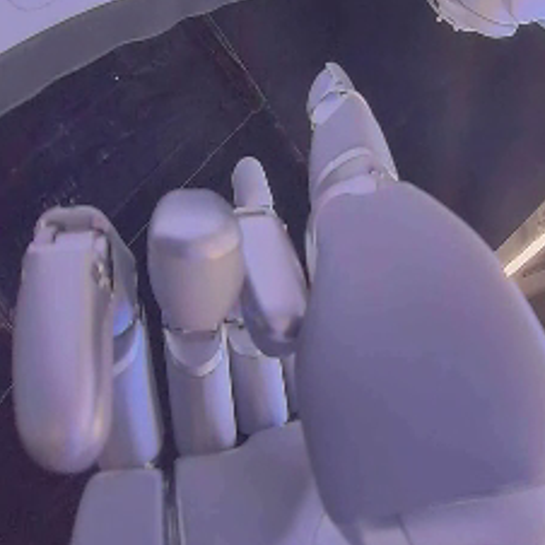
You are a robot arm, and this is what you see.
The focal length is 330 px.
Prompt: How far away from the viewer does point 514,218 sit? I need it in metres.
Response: Approx. 1.060 meters

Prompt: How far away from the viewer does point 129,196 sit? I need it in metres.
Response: Approx. 0.792 meters

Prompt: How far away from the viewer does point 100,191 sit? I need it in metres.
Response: Approx. 0.749 meters

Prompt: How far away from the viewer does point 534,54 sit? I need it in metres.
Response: Approx. 0.754 meters

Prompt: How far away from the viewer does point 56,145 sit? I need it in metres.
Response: Approx. 0.665 meters

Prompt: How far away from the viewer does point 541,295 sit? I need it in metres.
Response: Approx. 2.328 meters

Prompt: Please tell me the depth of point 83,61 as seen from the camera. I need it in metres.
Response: Approx. 0.274 meters

